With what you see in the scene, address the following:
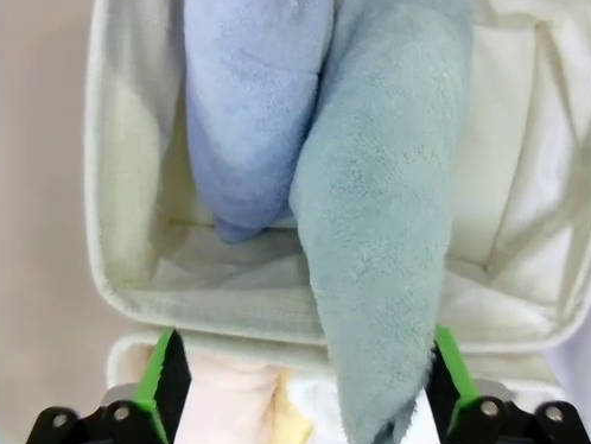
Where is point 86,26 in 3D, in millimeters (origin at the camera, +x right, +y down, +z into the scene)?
(-167, -153, 289)

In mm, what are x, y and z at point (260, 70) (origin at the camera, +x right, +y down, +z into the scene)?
(-16, -66, 179)

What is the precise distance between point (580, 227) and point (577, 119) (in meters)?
0.075

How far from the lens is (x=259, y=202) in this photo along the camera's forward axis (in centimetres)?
26.2

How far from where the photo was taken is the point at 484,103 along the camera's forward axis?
285mm

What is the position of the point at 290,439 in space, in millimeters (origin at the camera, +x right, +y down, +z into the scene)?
(-5, 161, 291)

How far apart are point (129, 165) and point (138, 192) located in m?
0.017

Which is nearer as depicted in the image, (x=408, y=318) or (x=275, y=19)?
(x=408, y=318)

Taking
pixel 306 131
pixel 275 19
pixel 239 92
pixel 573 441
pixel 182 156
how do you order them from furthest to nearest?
pixel 182 156 > pixel 306 131 > pixel 239 92 > pixel 275 19 > pixel 573 441

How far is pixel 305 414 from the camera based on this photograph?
0.280m

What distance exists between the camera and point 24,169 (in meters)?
0.328

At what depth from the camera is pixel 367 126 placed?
157 millimetres

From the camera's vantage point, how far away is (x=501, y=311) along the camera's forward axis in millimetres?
232

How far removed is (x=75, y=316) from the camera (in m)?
0.370

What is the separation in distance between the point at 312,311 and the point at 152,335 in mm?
86

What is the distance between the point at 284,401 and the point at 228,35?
0.775 feet

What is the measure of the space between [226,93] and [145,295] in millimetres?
111

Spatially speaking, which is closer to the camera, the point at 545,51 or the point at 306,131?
the point at 306,131

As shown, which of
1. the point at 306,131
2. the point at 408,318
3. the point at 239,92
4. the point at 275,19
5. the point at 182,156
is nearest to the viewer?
the point at 408,318

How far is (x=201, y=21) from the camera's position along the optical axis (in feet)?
0.526

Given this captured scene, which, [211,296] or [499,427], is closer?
[499,427]

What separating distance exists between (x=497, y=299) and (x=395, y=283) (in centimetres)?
14.7

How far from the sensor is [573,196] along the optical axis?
24.5 centimetres
